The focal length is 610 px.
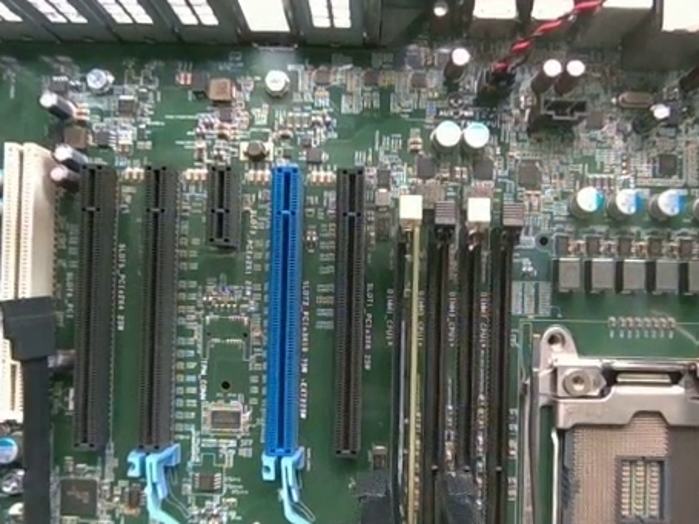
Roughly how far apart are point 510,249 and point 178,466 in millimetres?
128

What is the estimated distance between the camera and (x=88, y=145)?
204 mm

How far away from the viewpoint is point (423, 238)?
0.20m

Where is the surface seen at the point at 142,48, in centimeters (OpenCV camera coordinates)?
(-6.9, -7.1, 20.6)

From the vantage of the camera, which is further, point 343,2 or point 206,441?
point 206,441

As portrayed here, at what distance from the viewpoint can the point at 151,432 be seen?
0.19 meters

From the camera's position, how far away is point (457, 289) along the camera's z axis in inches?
7.68

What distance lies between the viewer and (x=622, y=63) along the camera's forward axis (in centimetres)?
19.8

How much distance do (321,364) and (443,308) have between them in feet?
0.14

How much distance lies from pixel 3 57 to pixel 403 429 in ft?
0.59

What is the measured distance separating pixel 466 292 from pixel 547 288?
0.03 m

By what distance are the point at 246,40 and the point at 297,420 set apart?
0.412 feet

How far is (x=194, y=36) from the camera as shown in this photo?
7.90 inches

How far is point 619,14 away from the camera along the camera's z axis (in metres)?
0.18

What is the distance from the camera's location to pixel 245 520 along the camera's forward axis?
0.19 metres

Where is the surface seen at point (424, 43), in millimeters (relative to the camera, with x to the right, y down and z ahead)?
(25, -72, 202)

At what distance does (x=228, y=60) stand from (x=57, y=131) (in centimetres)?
6.1

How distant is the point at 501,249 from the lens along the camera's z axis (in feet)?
0.63

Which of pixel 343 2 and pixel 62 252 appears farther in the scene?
pixel 62 252

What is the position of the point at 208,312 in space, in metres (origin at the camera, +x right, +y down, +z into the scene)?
(-0.046, 0.017, 0.199)
